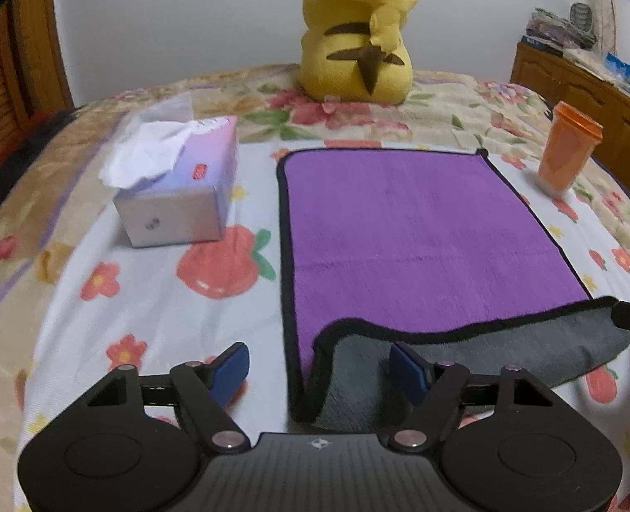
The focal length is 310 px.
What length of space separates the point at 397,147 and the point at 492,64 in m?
1.62

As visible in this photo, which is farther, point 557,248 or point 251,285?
point 557,248

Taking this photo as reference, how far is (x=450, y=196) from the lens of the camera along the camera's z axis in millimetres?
295

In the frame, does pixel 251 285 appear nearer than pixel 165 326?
No

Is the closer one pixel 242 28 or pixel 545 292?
pixel 545 292

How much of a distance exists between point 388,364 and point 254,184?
222 mm

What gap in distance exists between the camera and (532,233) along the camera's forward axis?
0.863 feet

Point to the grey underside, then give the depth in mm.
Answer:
(476, 355), 160 mm

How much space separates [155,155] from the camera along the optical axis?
22.2cm

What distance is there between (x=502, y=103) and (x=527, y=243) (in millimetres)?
687

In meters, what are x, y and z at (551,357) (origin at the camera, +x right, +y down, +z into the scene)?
(0.160, 0.066, 0.154)

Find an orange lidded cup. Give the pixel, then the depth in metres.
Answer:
(565,156), 0.288 metres

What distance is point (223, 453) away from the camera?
0.05 meters

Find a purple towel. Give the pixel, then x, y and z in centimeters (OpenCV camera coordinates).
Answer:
(414, 235), at (8.3, -1.8, 24.9)

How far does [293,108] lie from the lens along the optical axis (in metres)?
0.49

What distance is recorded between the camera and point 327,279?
213 millimetres

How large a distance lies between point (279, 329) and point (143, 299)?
10.5cm

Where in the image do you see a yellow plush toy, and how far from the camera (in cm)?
[356, 48], 45.0 cm

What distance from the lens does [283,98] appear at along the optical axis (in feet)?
1.82

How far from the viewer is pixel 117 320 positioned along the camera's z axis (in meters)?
0.18

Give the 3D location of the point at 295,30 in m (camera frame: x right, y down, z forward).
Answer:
(-0.098, -1.052, 1.151)

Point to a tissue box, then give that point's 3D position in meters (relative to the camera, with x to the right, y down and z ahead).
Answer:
(182,189), at (-0.096, -0.049, 0.206)
